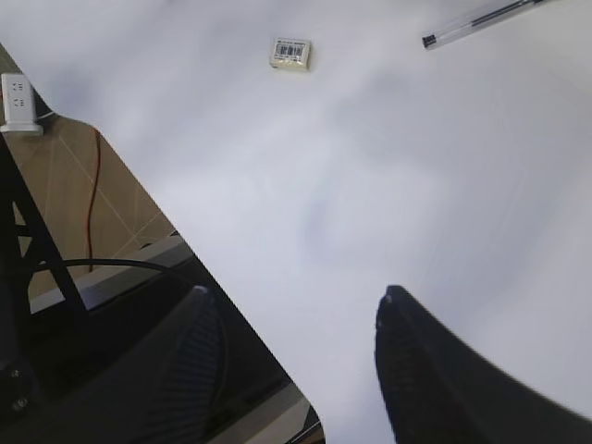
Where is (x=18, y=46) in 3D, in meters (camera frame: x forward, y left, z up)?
(0.465, 0.284, 0.161)

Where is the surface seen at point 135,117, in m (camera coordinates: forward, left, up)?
(0.422, 0.150, 0.081)

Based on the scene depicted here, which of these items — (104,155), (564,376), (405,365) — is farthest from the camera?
(104,155)

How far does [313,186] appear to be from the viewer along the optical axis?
1.229 feet

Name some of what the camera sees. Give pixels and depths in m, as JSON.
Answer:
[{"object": "eraser", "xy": [291, 52], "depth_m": 0.377}]

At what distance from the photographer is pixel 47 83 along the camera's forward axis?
1.483ft

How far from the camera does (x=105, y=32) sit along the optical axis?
0.44 metres

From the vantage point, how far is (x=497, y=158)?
341mm

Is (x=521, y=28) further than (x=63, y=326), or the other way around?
(x=63, y=326)

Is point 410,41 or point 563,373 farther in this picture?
point 410,41

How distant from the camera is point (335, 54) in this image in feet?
1.25

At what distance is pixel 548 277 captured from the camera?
326 mm

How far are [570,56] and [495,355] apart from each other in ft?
0.74

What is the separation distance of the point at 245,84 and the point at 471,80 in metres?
0.18

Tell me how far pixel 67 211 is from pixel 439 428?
157.6cm

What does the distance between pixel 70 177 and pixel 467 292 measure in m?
1.42

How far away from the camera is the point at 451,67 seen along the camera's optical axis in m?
0.35

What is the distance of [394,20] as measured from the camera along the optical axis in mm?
370
